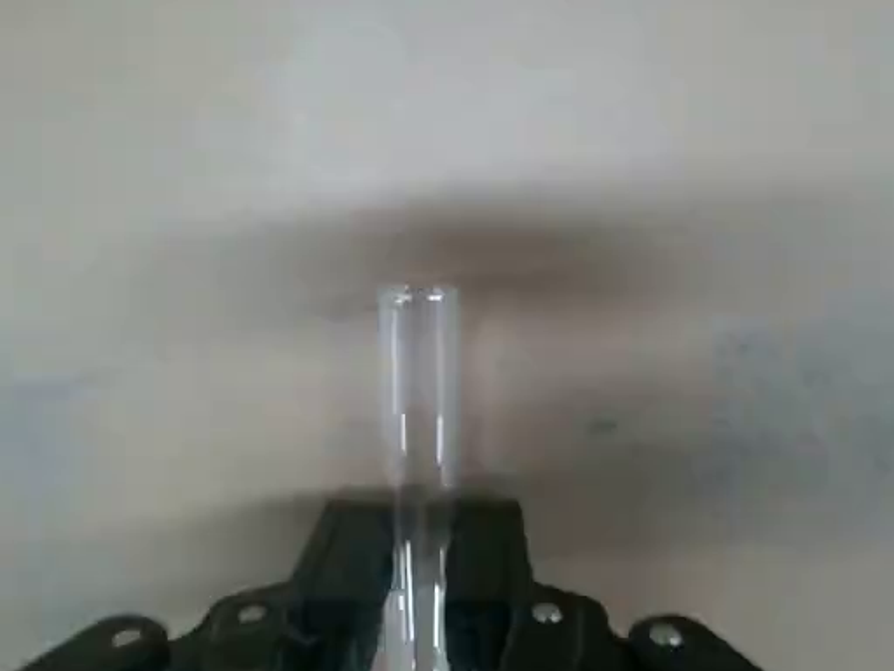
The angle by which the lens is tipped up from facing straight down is 11°.
